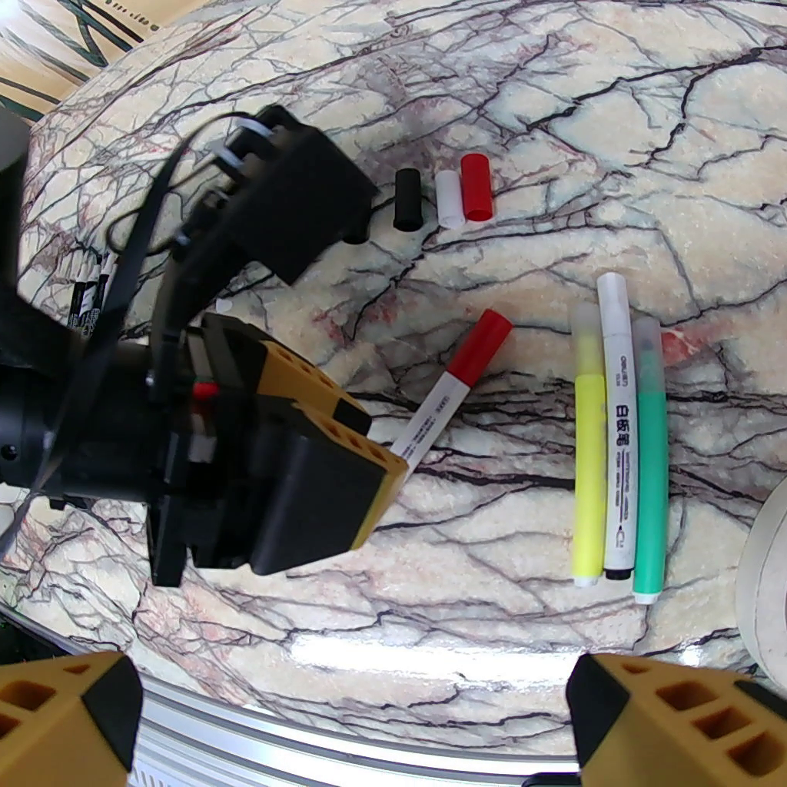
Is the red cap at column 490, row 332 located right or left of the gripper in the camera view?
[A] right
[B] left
A
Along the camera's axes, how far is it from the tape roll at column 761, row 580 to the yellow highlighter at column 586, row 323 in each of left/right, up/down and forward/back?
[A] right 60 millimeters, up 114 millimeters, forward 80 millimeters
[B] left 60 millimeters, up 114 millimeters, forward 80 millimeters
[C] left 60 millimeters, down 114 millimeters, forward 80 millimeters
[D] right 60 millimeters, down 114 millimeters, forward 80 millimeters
B
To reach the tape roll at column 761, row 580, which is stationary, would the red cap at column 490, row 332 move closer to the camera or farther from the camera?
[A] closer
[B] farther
A
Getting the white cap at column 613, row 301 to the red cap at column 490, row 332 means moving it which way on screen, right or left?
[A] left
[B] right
A
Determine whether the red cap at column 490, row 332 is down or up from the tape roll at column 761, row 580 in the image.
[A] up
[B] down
A
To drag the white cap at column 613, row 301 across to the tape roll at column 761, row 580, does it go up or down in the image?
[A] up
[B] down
B
